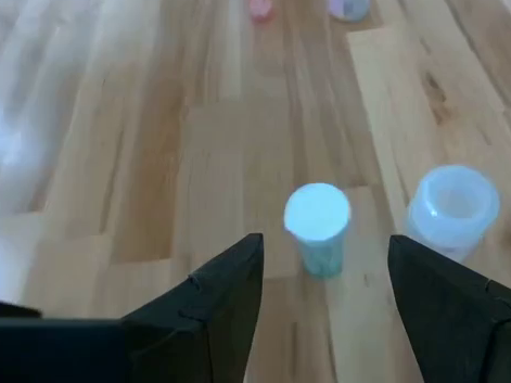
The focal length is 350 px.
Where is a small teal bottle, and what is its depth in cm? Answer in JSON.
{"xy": [317, 228], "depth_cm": 14.2}
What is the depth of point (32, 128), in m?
0.267
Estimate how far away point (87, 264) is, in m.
0.207
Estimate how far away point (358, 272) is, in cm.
18.9
